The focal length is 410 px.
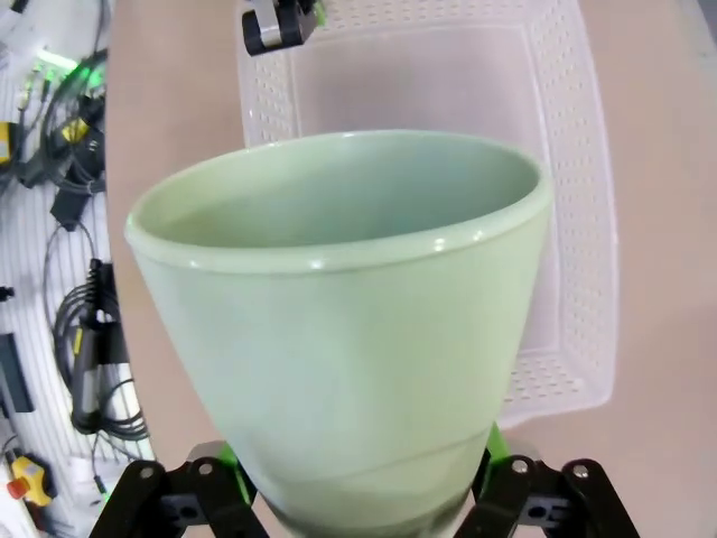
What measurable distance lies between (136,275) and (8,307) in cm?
47.2

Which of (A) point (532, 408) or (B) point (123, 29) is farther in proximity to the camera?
(B) point (123, 29)

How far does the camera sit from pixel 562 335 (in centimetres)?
29.3

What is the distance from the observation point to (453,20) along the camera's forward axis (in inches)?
10.96

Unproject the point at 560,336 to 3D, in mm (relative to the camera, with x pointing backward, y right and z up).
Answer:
(-293, 156, -40)

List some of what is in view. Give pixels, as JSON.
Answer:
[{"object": "basket", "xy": [583, 224]}, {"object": "green cup", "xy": [347, 325]}]

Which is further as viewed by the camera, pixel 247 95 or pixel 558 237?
pixel 558 237

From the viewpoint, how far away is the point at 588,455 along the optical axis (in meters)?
0.298

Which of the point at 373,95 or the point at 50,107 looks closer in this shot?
the point at 373,95

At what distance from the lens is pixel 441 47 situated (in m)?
0.282

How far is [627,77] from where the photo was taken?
26.3cm

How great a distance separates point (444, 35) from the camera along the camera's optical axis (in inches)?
11.05

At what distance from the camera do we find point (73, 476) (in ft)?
1.763

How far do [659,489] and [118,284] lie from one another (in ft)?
1.853

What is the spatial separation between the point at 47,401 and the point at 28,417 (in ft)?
0.298

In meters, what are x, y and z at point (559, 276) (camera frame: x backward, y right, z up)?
(-0.290, 0.152, 0.007)

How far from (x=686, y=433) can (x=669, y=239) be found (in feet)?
0.618

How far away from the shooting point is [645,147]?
0.877 feet
